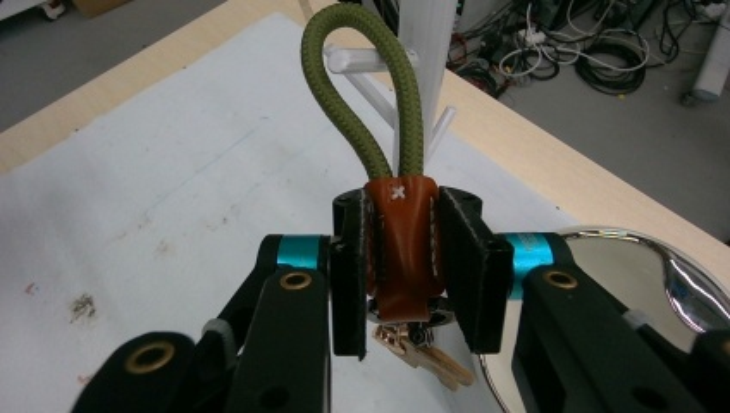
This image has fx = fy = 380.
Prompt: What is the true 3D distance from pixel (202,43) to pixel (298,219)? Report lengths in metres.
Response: approx 0.293 metres

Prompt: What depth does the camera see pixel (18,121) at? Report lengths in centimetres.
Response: About 125.8 centimetres from the camera.

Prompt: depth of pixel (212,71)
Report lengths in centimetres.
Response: Roughly 41.8 centimetres.

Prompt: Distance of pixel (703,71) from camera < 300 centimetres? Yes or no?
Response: yes

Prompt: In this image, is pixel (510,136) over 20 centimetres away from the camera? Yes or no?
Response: yes

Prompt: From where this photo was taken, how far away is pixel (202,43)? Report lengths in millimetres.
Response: Around 465 millimetres.

